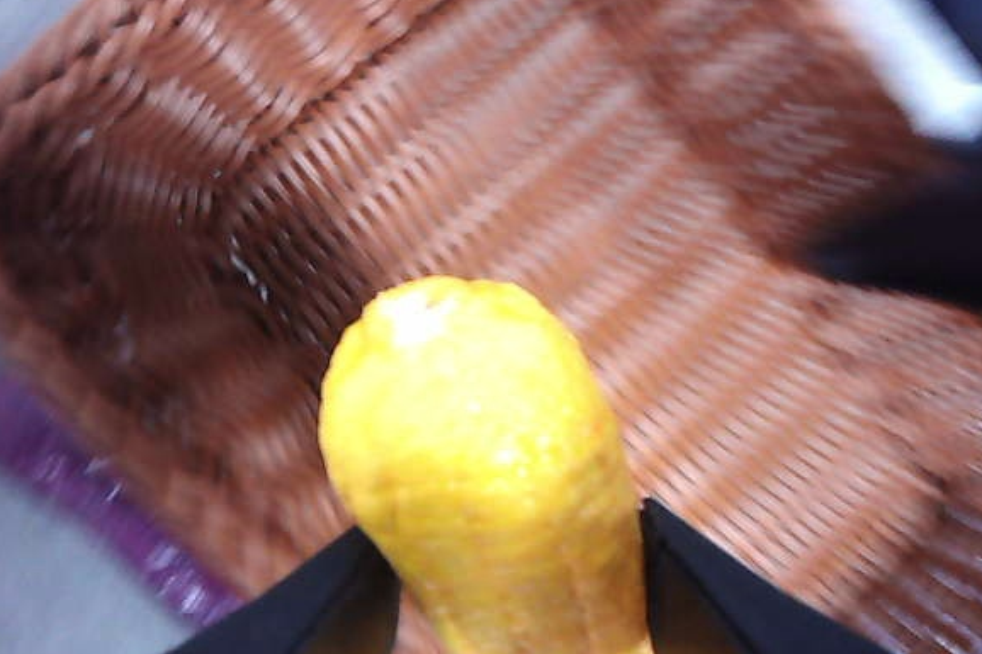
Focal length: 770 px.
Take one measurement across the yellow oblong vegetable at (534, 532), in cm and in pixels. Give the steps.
True size ~ 3.5 cm
Opposite edges: (396, 570), (637, 504)
Size in pixels = sqrt((637 - 396)**2 + (570 - 504)**2) = 250 px
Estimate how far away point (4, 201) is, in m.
0.198
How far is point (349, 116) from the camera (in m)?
0.242
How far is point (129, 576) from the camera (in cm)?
30.2
